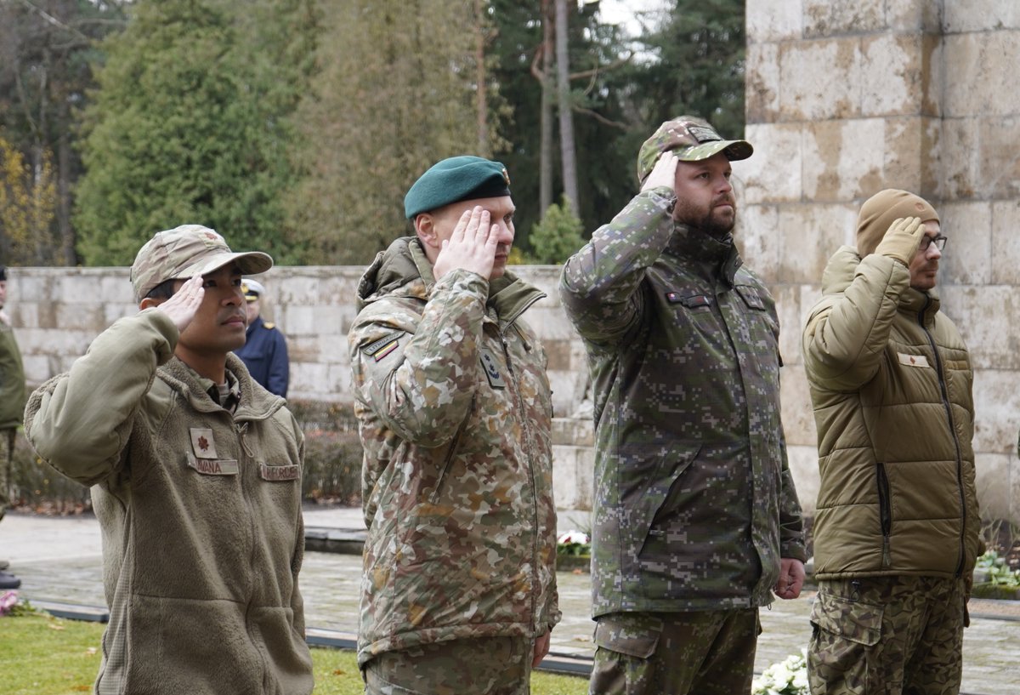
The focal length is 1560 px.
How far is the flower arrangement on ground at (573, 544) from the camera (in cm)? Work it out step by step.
Edges: (557, 542), (590, 542)
Real size ~ 23.8 cm
Size in the image = 590 - 557 = 33 px
Distance = focal length * real size / size in the image = 1560 * 23.8 / 33 = 1125.1 cm
